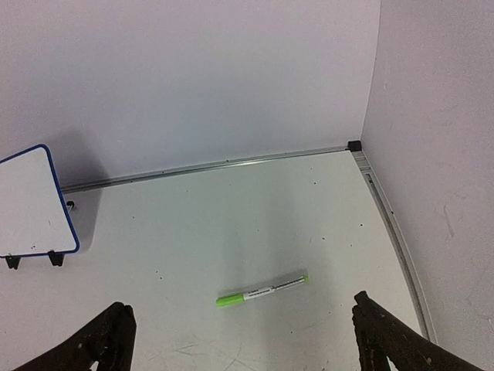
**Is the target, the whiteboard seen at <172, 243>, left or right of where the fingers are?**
left

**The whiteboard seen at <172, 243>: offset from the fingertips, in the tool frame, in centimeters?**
left: 12.3, down: 20.5, forward: 29.7

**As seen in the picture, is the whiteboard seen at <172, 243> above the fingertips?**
Yes

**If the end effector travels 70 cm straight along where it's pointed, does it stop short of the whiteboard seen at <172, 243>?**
No

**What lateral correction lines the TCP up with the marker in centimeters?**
left: 0.8

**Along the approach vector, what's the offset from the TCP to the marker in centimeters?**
19.4

